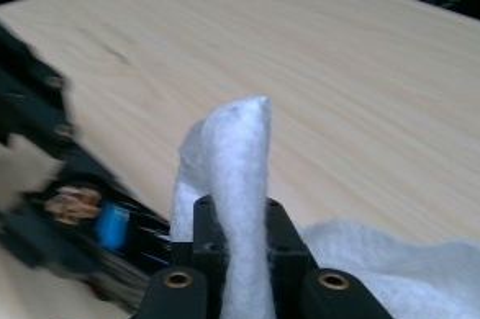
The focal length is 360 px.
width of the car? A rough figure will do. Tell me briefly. Best guess: 0.01 metres.
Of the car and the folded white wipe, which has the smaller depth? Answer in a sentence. It's the folded white wipe.
